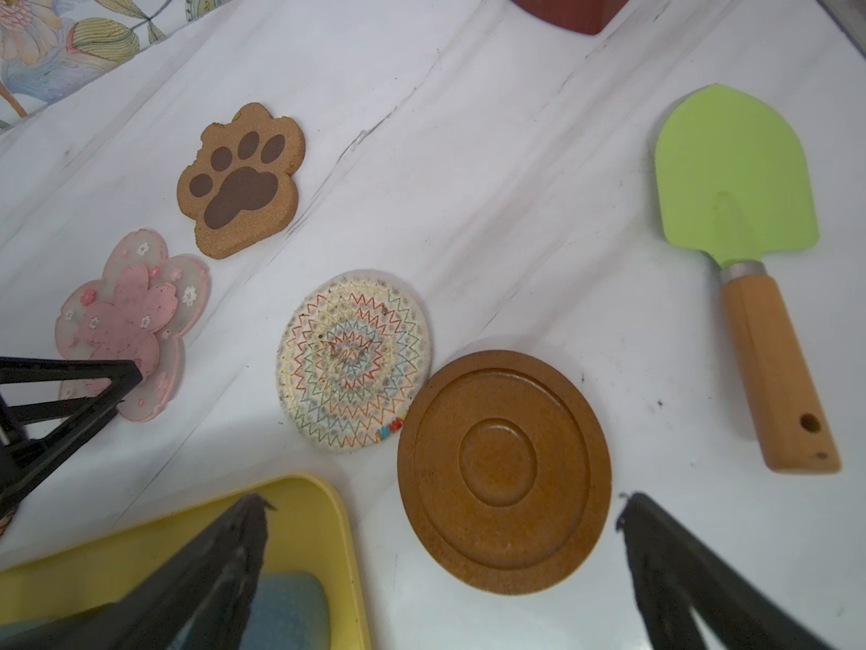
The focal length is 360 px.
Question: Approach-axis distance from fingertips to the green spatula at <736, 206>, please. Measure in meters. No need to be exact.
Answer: 0.13

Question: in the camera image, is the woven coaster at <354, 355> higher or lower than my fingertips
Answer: higher

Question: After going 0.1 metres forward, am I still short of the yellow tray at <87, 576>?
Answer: nope

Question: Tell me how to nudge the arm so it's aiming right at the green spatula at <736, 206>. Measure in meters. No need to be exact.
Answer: 0.16 to the right, 0.05 up

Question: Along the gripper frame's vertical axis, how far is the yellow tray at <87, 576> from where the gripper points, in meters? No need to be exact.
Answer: 0.17 down

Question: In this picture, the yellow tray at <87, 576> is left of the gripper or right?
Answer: left

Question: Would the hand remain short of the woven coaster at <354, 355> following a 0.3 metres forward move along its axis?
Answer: nope

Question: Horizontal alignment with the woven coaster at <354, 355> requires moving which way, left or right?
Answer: left

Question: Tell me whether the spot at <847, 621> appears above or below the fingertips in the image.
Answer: below

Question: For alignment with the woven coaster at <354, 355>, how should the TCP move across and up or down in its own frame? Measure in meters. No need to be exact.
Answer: 0.05 to the left, 0.04 down

